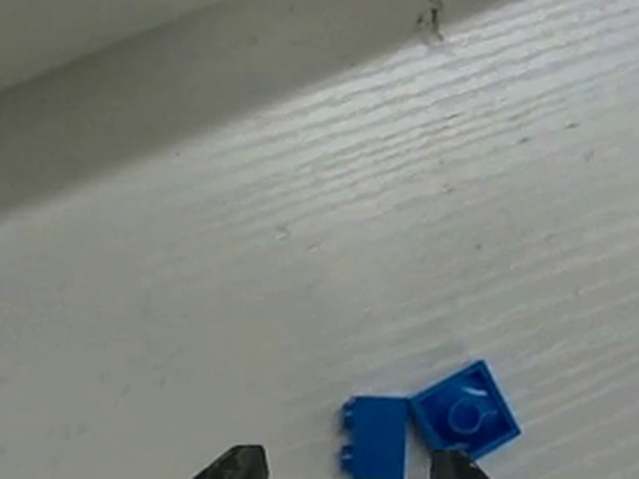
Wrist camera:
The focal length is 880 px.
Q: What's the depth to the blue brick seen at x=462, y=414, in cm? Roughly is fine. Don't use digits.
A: sixteen centimetres
